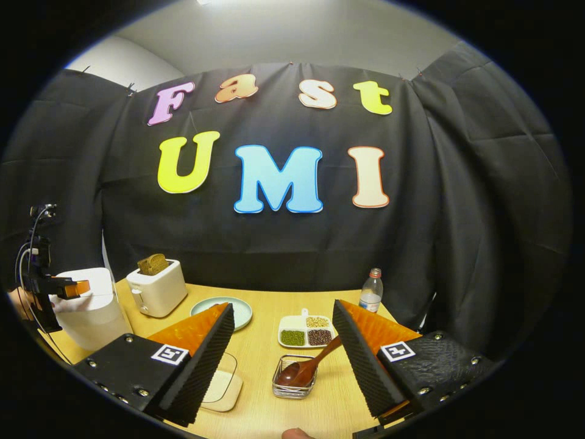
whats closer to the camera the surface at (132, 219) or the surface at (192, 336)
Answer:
Should be the surface at (192, 336).
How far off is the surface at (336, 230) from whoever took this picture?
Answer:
The surface at (336, 230) sits about 798 mm away.
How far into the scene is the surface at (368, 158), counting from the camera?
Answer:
It's about 777 mm away.
